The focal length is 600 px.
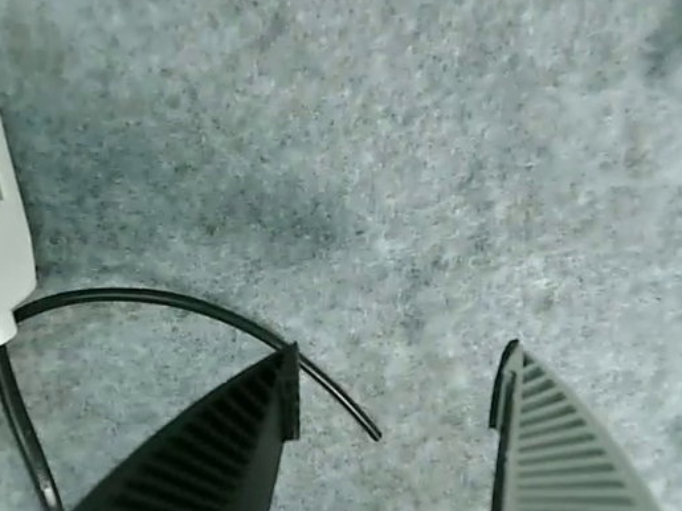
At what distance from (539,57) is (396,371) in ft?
0.29

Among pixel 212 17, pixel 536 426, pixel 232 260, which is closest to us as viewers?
pixel 536 426

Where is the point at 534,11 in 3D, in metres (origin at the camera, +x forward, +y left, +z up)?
(0.134, -0.042, 0.053)

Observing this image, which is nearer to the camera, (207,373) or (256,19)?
(256,19)

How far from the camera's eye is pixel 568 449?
9.3 cm

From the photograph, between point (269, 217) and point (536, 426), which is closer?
point (536, 426)

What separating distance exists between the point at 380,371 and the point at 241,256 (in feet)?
0.17

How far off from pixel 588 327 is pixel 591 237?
2.6 cm

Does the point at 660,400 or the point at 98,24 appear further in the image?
the point at 660,400

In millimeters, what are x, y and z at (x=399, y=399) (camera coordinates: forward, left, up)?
(173, -17, -42)

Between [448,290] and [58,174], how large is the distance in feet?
0.34

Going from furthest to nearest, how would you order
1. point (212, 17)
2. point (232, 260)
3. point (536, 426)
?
point (232, 260) > point (212, 17) > point (536, 426)

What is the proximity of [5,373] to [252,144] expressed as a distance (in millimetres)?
82

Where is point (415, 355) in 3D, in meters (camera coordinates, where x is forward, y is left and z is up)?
(0.167, -0.021, -0.028)

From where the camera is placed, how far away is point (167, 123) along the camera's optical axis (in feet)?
0.47

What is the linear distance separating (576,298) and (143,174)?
0.381 feet

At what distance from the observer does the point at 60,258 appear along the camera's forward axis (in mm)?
156

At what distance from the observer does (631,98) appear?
141mm

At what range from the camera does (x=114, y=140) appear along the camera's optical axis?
144mm

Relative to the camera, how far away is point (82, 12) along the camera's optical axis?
0.438 ft

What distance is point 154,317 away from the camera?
16.2 cm

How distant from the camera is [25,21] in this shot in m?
0.13

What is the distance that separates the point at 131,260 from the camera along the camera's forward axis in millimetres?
156
